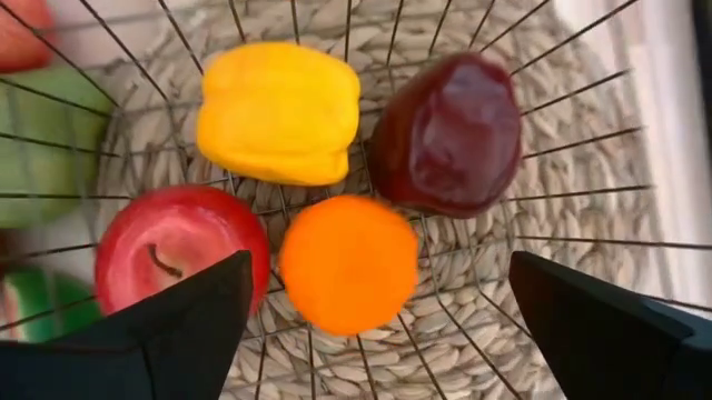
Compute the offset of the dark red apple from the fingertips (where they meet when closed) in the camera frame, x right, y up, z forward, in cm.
(3.6, 5.1, 6.0)
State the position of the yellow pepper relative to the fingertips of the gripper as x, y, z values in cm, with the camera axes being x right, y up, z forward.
(-4.4, 5.9, 5.2)
